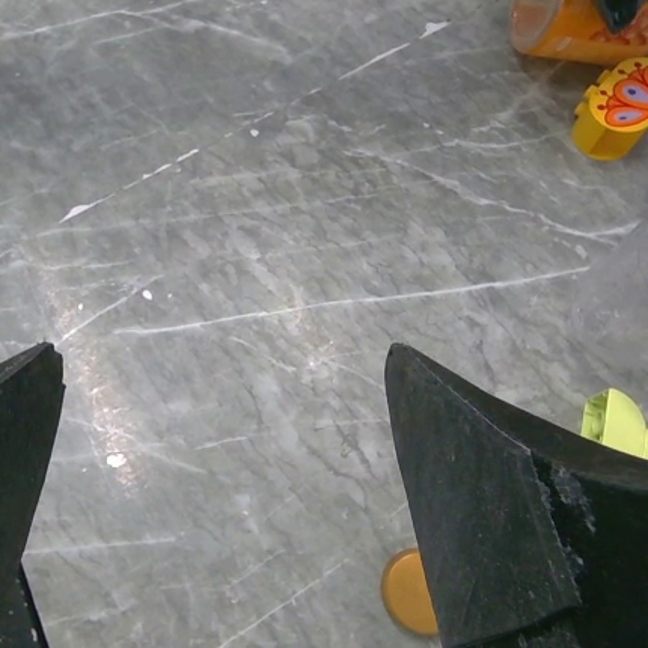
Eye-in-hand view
TCP to the yellow-green block at x=632, y=433 along tool axis = 0.053 m.
the loose orange cap at x=409, y=591 lateral displacement = 0.090 m to the right.
